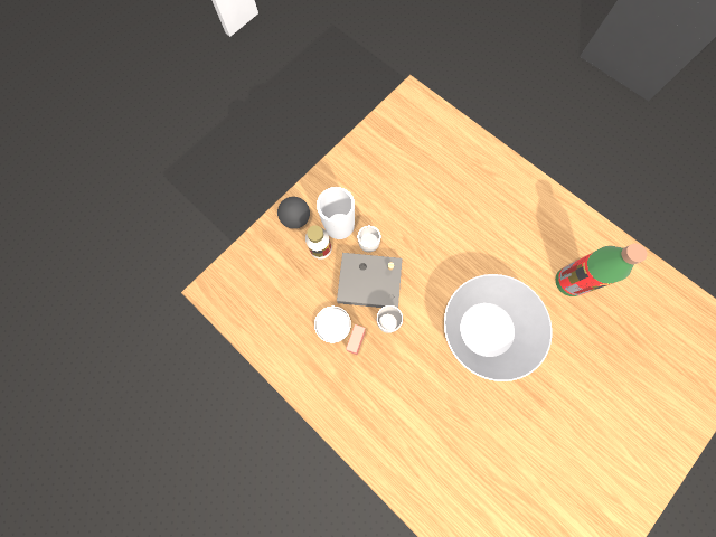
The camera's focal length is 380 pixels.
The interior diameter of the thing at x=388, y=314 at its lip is 4.4 cm.
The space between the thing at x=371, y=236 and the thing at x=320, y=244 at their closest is 5.6 cm.
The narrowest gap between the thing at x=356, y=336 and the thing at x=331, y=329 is 1.0 cm.
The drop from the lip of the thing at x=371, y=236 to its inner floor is 3.3 cm.
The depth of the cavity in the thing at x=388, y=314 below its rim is 6.8 cm.
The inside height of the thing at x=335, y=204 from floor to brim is 10.6 cm.
